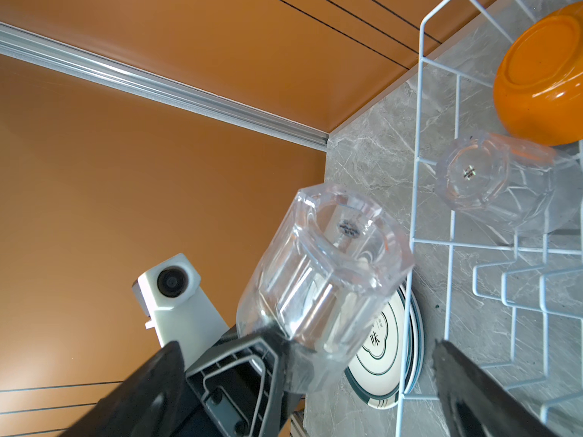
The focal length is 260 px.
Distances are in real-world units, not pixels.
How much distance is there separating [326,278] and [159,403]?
7.0 centimetres

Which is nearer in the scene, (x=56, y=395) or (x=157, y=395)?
(x=157, y=395)

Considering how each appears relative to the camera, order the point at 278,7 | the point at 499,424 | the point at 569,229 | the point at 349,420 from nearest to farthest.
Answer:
the point at 499,424, the point at 569,229, the point at 278,7, the point at 349,420

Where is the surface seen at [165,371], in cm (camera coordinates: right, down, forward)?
(-4.1, 4.7, 8.9)

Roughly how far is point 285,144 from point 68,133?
50.2 centimetres

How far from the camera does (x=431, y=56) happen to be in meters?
0.422

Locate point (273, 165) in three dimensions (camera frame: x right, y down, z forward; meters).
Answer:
(-0.051, -0.144, 0.744)

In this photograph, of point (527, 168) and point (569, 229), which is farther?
point (569, 229)

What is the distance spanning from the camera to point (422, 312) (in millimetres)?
365

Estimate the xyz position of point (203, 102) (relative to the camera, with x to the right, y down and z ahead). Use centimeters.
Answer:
(-22.7, -28.4, 67.2)

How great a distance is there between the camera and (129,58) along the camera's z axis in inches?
22.91

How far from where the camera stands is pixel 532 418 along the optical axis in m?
0.059

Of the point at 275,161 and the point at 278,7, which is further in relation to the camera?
the point at 275,161

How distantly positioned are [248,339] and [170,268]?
9.8 centimetres

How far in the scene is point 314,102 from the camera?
25.18 inches

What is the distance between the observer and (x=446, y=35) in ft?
1.336

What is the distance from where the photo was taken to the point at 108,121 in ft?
2.013

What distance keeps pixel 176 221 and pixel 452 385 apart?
2.159 ft

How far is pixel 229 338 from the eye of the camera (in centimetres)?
17.7

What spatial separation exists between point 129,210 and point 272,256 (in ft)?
1.968

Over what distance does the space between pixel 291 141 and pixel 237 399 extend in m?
0.687

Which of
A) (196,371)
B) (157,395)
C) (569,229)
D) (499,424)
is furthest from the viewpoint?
(569,229)

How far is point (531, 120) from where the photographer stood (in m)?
0.220
